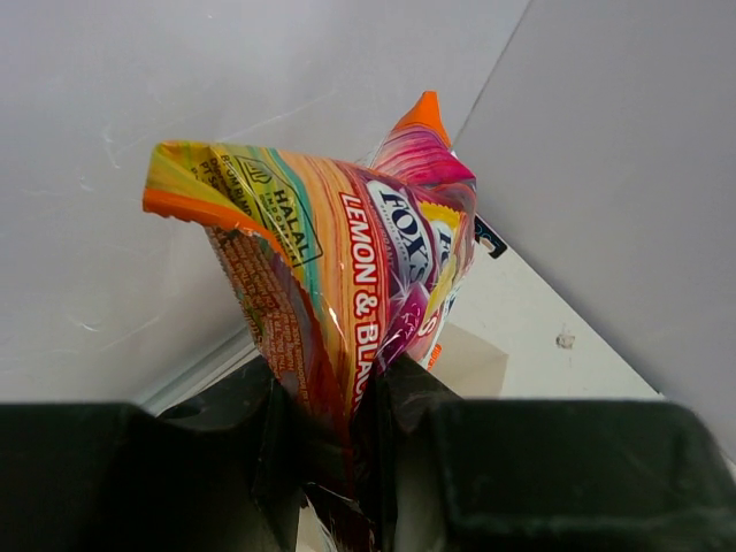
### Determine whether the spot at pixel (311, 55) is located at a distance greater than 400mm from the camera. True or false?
false

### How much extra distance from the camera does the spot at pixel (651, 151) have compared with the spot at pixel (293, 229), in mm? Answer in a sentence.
The front-to-back separation from the spot at pixel (293, 229) back to the spot at pixel (651, 151) is 374mm.

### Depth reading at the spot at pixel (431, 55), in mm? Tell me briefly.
The spot at pixel (431, 55) is at a depth of 402mm.

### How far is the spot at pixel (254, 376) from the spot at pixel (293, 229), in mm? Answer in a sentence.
Going straight from the spot at pixel (254, 376) to the spot at pixel (293, 229) covers 34mm.

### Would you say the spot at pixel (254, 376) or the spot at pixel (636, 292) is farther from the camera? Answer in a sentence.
From the camera's viewpoint, the farther of the spot at pixel (254, 376) and the spot at pixel (636, 292) is the spot at pixel (636, 292).

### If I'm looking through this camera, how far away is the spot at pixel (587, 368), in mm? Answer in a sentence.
The picture puts the spot at pixel (587, 368) at a depth of 636mm.

